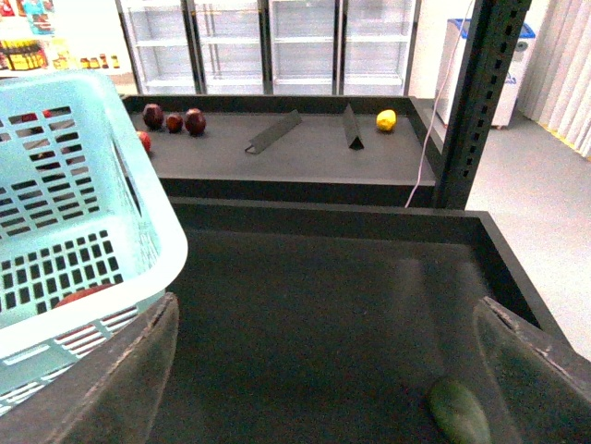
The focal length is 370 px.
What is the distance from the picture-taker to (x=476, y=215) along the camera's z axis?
73.9cm

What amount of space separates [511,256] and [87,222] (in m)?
0.656

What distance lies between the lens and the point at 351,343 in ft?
1.846

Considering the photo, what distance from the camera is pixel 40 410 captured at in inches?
2.38

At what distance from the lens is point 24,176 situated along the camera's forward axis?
1.260 ft

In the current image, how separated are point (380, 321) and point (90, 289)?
425 millimetres

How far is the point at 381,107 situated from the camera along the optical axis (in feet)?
4.634

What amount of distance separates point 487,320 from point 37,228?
1.599ft

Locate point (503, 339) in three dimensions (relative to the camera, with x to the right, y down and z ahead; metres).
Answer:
(0.049, 0.027, 0.086)

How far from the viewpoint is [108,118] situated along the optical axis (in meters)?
0.321

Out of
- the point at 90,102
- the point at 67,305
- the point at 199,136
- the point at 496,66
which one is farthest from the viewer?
the point at 199,136

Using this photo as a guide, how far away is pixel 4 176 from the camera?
0.378 meters

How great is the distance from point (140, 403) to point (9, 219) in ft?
1.425

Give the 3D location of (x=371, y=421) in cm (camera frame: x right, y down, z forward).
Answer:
(9.5, 24.3, 45.5)

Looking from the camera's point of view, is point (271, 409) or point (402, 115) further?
point (402, 115)

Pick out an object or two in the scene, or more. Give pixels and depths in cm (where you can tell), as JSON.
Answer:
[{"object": "basket", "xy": [138, 223]}, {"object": "yellow fruit", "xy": [386, 119], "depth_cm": 126.0}, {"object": "green oblong fruit", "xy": [456, 411], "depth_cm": 43.0}, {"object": "dark post", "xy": [476, 102], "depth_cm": 62.9}]

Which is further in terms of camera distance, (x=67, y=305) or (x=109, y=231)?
(x=109, y=231)

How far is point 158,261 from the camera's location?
0.229m
